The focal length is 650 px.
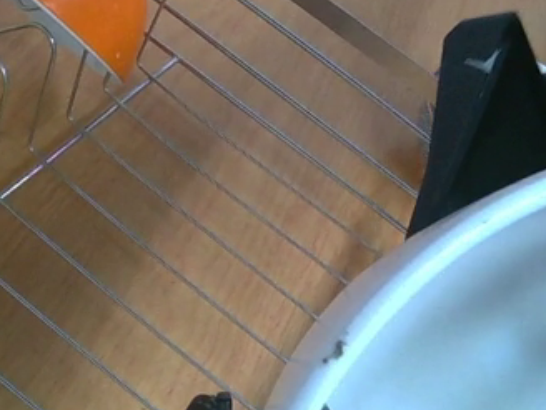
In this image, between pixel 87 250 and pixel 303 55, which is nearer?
pixel 87 250

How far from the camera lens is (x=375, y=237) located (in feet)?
1.354

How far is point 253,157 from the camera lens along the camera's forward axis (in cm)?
40.7

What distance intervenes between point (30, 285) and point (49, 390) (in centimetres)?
5.2

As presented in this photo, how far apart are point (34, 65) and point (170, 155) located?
0.098 m

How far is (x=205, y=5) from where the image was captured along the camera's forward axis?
18.58 inches

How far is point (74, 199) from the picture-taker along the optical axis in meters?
0.346

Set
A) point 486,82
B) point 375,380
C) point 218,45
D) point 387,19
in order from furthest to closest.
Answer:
point 387,19 > point 218,45 > point 486,82 > point 375,380

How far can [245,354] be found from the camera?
1.101 feet

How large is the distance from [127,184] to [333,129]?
0.506 ft

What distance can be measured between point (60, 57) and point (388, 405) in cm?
34.4

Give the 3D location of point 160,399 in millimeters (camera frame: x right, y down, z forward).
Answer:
(-53, 92, 307)

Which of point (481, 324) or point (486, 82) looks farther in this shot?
point (486, 82)

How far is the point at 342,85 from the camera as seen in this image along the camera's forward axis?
48.0cm

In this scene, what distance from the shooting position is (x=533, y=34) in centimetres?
63.0

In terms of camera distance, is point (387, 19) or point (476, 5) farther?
point (476, 5)

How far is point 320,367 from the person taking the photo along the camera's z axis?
7.2 cm

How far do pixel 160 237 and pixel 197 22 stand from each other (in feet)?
0.592

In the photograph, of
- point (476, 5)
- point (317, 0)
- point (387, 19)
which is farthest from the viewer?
point (476, 5)

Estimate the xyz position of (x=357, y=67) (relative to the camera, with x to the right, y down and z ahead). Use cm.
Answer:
(6.4, -10.5, 49.9)

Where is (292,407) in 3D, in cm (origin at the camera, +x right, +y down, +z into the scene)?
(0.2, 2.2, 7.3)

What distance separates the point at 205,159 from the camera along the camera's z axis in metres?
0.395

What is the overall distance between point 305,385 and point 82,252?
27.8 centimetres
